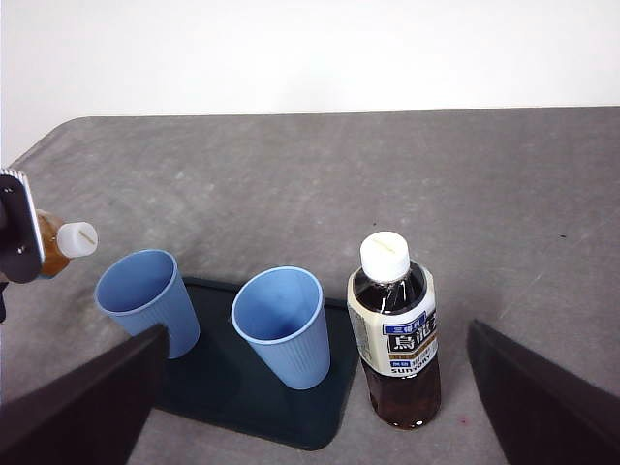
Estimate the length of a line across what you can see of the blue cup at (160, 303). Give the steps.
Physical size ≈ 12.0 cm
Endpoints: (113, 263), (198, 335)
Size in pixels = √((198 − 113)² + (335 − 263)²) = 111 px
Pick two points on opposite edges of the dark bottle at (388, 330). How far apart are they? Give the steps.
Physical size ≈ 5.6 cm
Endpoints: (355, 333), (435, 327)
Size in pixels = √((435 − 355)² + (333 − 327)²) = 80 px
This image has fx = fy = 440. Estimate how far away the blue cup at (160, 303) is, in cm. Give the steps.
Distance from the camera = focal length × physical size / size in pixels = 440 × 12.0 / 111 = 47.6 cm
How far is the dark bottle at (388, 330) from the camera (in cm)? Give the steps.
Distance from the camera = focal length × physical size / size in pixels = 440 × 5.6 / 80 = 30.8 cm
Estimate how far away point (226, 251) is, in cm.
60.1
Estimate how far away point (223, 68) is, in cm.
81.5
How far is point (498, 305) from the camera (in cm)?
46.5
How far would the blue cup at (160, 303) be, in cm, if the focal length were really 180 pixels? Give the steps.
Distance from the camera = focal length × physical size / size in pixels = 180 × 12.0 / 111 = 19.5 cm
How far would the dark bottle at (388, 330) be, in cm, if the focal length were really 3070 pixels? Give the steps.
Distance from the camera = focal length × physical size / size in pixels = 3070 × 5.6 / 80 = 214.9 cm
